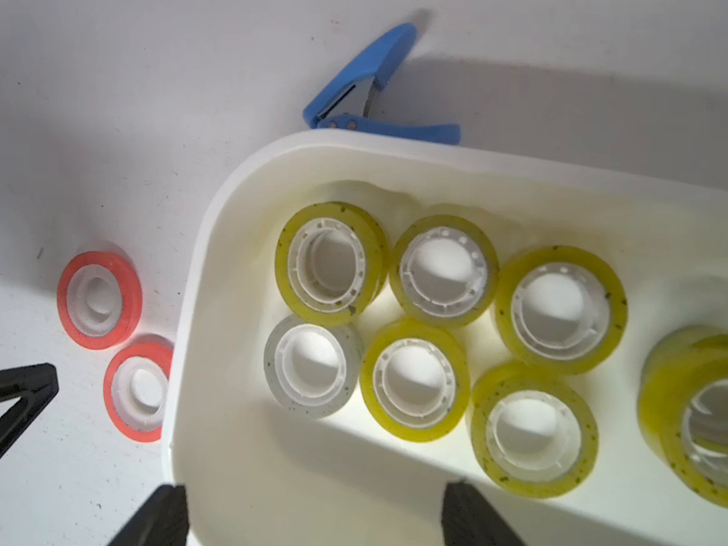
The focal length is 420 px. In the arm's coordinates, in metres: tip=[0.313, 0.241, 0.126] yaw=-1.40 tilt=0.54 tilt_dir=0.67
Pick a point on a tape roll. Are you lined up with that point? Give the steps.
Tape roll: pixel (332, 246)
Spot straight below the gripper: (372, 385)
Error right in the picture: about -0.018 m
Error up in the picture: about 0.059 m
Picture right, in the arm's axes = (cos(yaw), sin(yaw)) = (cos(-1.40), sin(-1.40)) = (0.170, -0.985)
Picture up, in the arm's axes = (-sin(yaw), cos(yaw)) = (0.985, 0.170)
Move = error right * picture right + error up * picture up = -0.018 * (0.170, -0.985) + 0.059 * (0.985, 0.170) = (0.055, 0.028) m
Goal = tip + move = (0.313, 0.241) + (0.055, 0.028) = (0.368, 0.269) m
Distance to move = sqrt(0.055^2 + 0.028^2) = 0.062 m
Lined up (within 0.02 m)? 0.062 >= 0.02, so no
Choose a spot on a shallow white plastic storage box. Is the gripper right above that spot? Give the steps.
Shallow white plastic storage box: pixel (316, 499)
Spot straight below the gripper: (372, 385)
Error right in the picture: about -0.028 m
Error up in the picture: about -0.059 m
Picture right, in the arm's axes = (cos(yaw), sin(yaw)) = (cos(-1.40), sin(-1.40)) = (0.170, -0.985)
Picture up, in the arm's axes = (-sin(yaw), cos(yaw)) = (0.985, 0.170)
Move = error right * picture right + error up * picture up = -0.028 * (0.170, -0.985) + (-0.059) * (0.985, 0.170) = (-0.063, 0.018) m
Goal = tip + move = (0.313, 0.241) + (-0.063, 0.018) = (0.250, 0.259) m
Distance to move = sqrt((-0.063)^2 + 0.018^2) = 0.066 m
Lined up (within 0.02 m)? 0.066 >= 0.02, so no
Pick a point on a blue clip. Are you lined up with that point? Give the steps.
Blue clip: pixel (340, 106)
Spot straight below the gripper: (372, 385)
Error right in the picture: about -0.015 m
Error up in the picture: about 0.119 m
Picture right, in the arm's axes = (cos(yaw), sin(yaw)) = (cos(-1.40), sin(-1.40)) = (0.170, -0.985)
Picture up, in the arm's axes = (-sin(yaw), cos(yaw)) = (0.985, 0.170)
Move = error right * picture right + error up * picture up = -0.015 * (0.170, -0.985) + 0.119 * (0.985, 0.170) = (0.115, 0.035) m
Goal = tip + move = (0.313, 0.241) + (0.115, 0.035) = (0.428, 0.276) m
Distance to move = sqrt(0.115^2 + 0.035^2) = 0.120 m
Lined up (within 0.02 m)? 0.120 >= 0.02, so no
